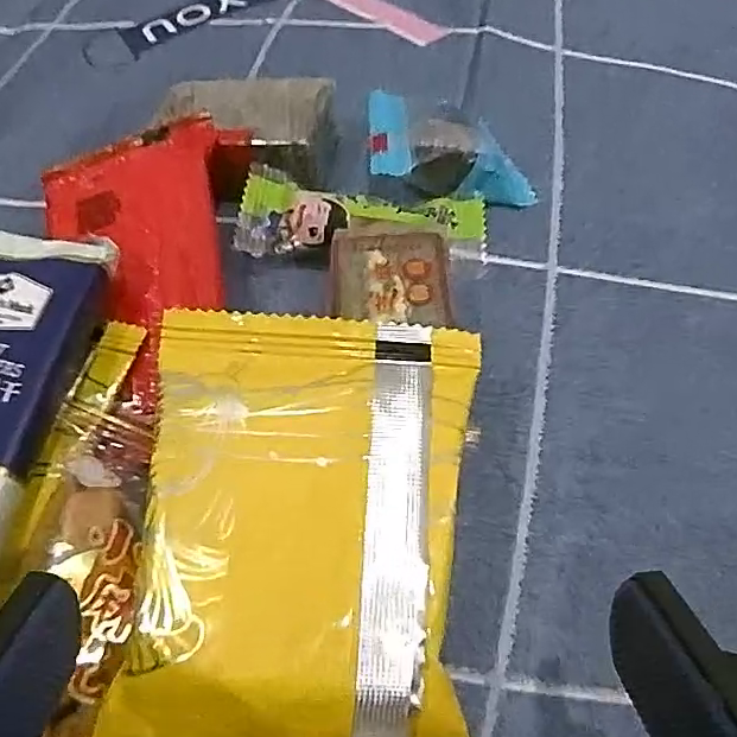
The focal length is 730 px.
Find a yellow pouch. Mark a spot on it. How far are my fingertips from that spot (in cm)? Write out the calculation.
Where the fingertips would meet: at (353, 580), depth ≈ 12.9 cm
Yellow pouch: at (246, 668), depth ≈ 12.6 cm
Forward = object depth − fingertip depth = 12.6 − 12.9 = -0.3 cm
Right of the fingertips ≈ -2.0 cm
Down from the fingertips ≈ 1.7 cm
Distance = √(forward² + right² + down²) = √((-0.3)² + (-2.0)² + 1.7²) = 2.6 cm
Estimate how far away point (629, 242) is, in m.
0.227
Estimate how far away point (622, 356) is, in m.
0.204
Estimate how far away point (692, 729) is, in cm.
7.7
